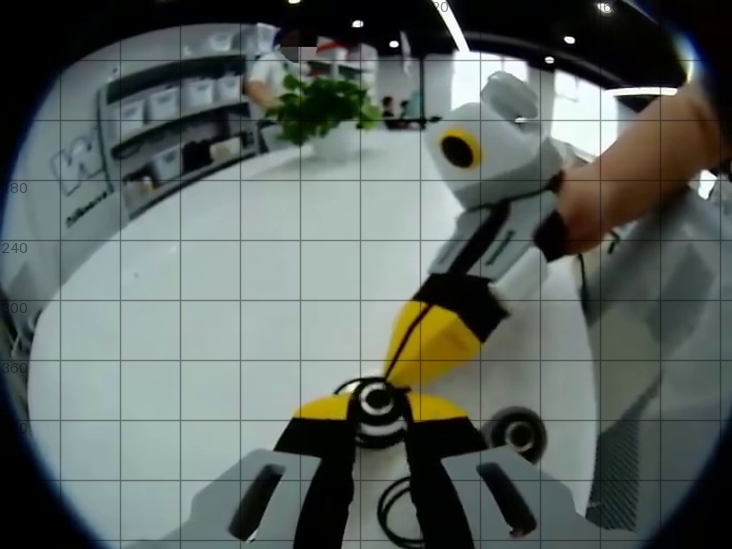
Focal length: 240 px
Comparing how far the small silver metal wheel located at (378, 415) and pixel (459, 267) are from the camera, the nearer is the small silver metal wheel located at (378, 415).
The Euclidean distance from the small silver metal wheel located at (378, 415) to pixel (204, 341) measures 16.9 centimetres.
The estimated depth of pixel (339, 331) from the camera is 18.7 centimetres.
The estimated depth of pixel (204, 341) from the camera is 17.6 centimetres.
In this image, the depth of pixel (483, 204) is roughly 14.4 centimetres.
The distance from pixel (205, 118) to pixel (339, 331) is 268.4 centimetres.
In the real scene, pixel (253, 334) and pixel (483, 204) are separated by 20.3 centimetres, point to point.
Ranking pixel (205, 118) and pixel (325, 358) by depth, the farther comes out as pixel (205, 118).
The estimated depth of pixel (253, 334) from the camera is 18.4 centimetres.
